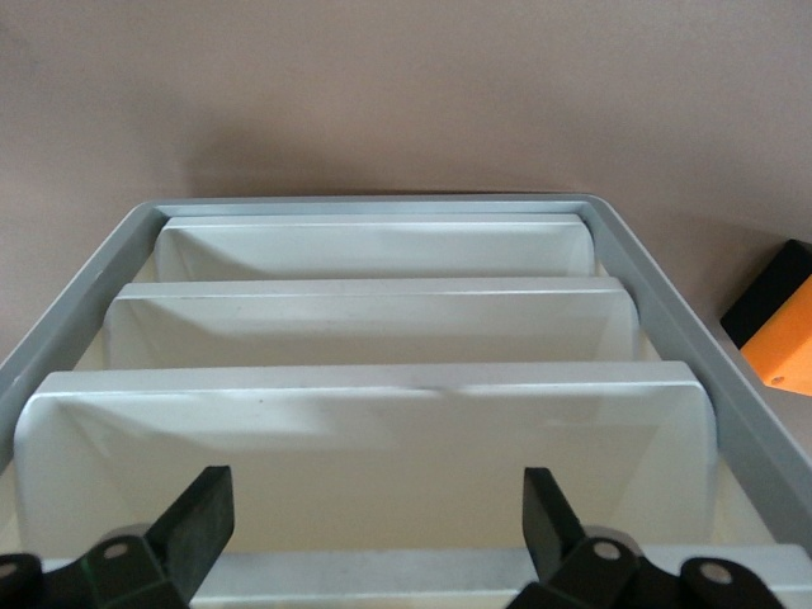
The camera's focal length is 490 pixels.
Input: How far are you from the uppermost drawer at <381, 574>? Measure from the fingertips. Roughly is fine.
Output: 0.03 meters.
